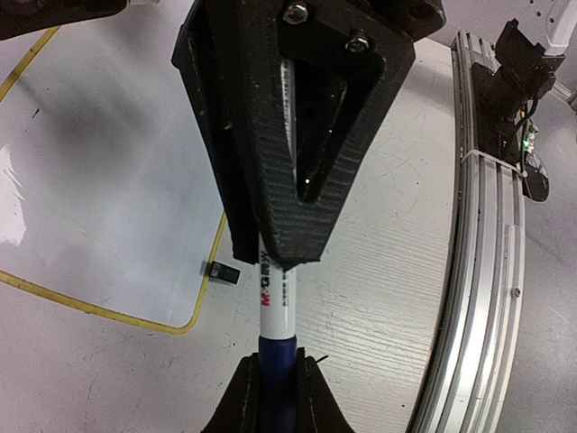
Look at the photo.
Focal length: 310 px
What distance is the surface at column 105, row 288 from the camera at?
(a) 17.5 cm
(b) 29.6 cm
(a)

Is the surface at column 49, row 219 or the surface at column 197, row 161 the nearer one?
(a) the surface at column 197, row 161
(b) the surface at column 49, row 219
(b)

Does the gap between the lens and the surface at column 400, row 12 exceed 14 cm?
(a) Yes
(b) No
(b)

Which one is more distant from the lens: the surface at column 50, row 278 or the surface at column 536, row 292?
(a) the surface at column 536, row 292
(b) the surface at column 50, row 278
(a)

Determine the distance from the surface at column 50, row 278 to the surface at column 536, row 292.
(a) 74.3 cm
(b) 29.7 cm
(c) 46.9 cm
(c)

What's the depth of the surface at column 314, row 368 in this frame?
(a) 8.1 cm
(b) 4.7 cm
(a)

